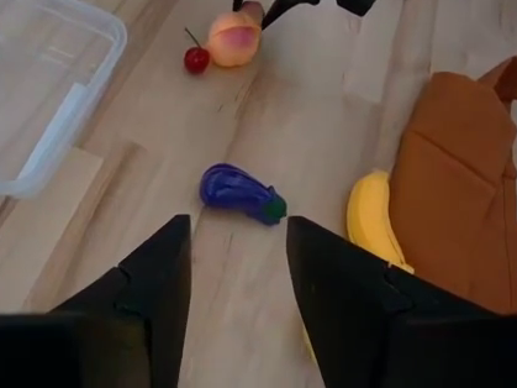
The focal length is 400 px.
The banana at (x=370, y=232) is to the right of the end effector, true?
yes

Would the banana at (x=370, y=232) remain out ahead of the end effector after it moves 0.097m forward?
yes

